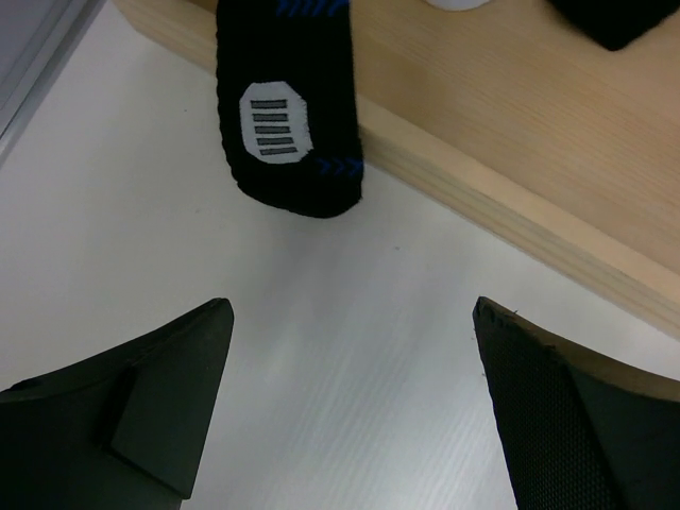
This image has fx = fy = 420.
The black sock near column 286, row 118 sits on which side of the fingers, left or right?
left
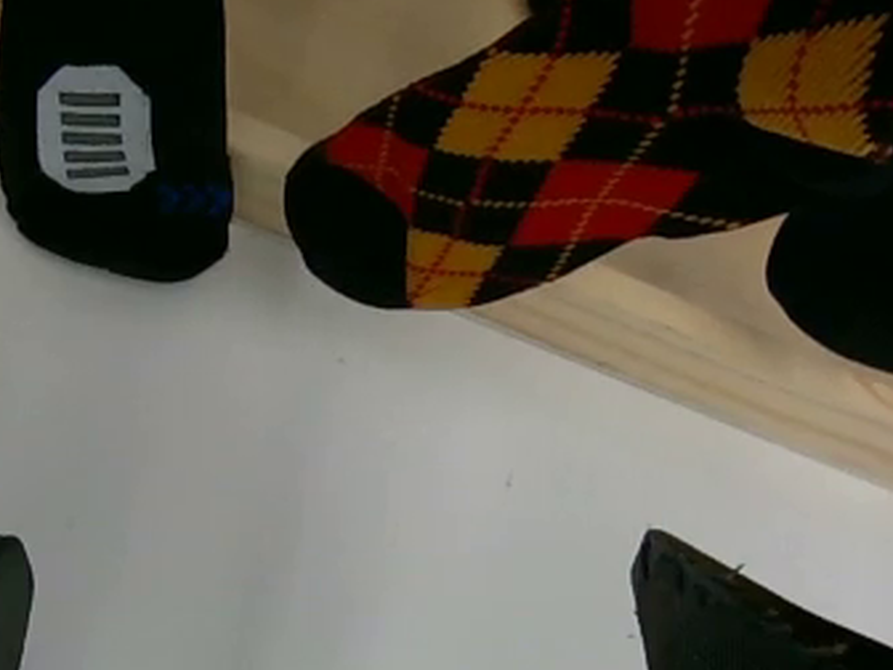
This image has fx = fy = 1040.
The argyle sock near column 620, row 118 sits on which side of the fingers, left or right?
right
